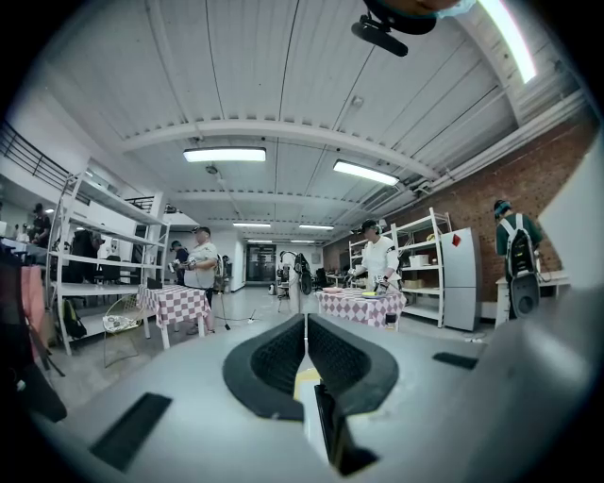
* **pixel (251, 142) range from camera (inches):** 73.2
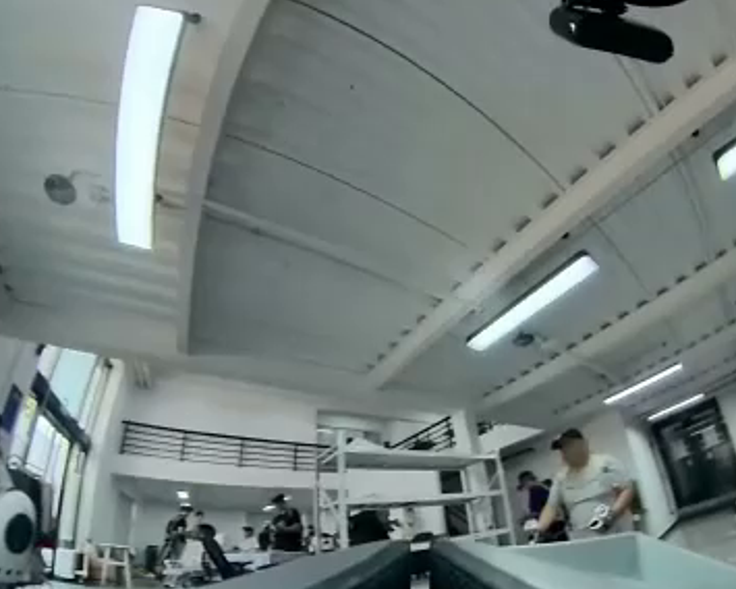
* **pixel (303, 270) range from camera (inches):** 94.4
